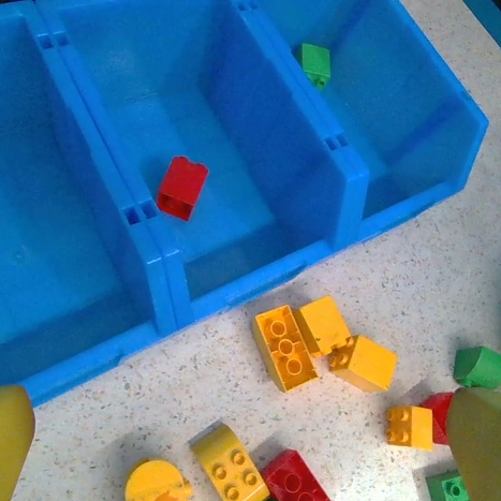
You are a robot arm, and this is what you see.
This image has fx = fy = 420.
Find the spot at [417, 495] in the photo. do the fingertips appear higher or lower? Higher
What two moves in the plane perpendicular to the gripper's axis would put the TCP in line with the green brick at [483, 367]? 8.6 inches right, then 7.2 inches down
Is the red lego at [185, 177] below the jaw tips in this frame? No
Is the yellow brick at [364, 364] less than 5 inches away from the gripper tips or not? No
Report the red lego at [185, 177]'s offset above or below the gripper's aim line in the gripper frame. 1.0 inches down
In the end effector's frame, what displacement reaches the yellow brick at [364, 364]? 4.0 inches right, then 6.2 inches down, then 7.7 inches forward
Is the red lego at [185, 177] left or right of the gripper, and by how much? 1.8 inches left
